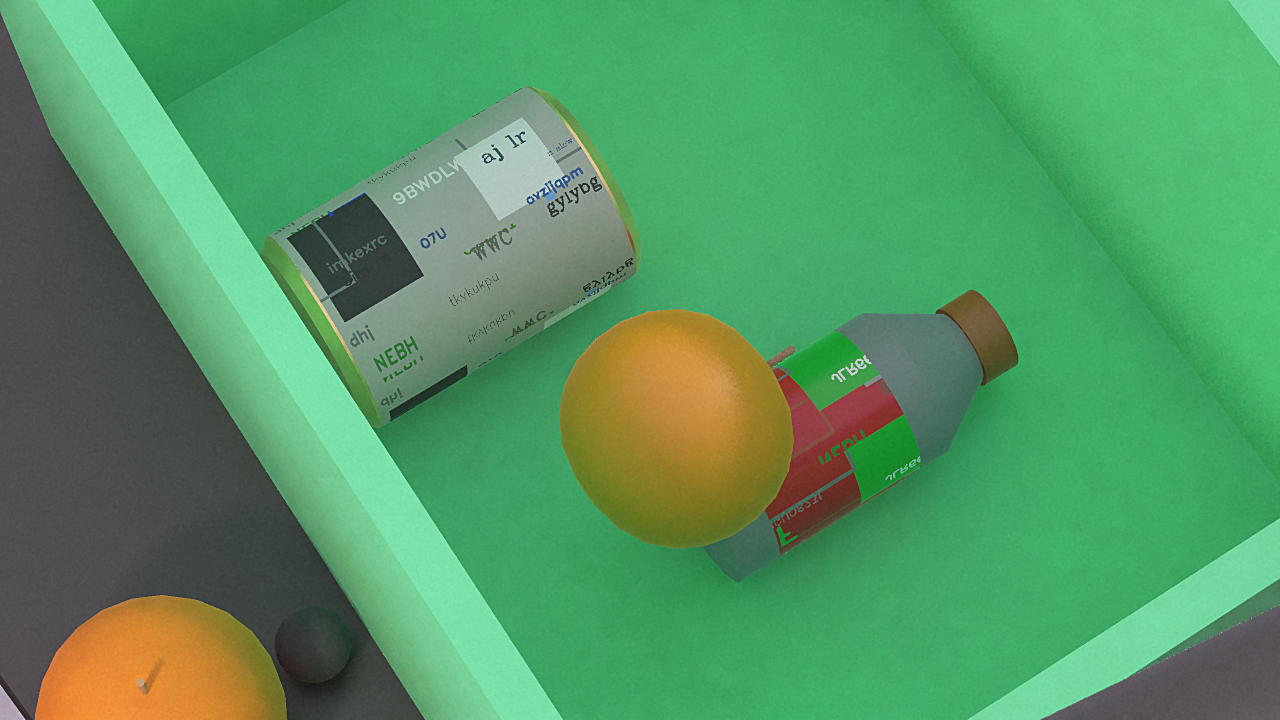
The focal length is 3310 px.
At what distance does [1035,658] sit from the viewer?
110.4 cm

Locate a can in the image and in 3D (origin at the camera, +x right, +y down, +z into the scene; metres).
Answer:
(456, 252), at (-0.060, -0.035, 1.078)

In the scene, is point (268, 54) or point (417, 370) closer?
point (417, 370)

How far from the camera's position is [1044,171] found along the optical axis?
3.823 feet

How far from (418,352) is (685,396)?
119 mm

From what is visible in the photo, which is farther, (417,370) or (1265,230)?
(417,370)

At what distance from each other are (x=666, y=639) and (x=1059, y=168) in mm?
215

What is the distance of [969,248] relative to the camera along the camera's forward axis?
115.5 cm

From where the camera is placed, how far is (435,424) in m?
1.13

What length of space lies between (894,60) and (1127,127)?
0.13 m

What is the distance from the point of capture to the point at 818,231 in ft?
3.80

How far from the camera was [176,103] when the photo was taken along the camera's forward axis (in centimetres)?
117.6

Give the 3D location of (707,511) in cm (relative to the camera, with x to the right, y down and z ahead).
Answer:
(2.1, 4.6, 101.0)

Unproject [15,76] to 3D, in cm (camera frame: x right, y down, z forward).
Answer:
(-22.3, -10.1, 118.3)

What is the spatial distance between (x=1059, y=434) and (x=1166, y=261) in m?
0.07

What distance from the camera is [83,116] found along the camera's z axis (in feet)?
3.33

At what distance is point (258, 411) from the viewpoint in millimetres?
1029
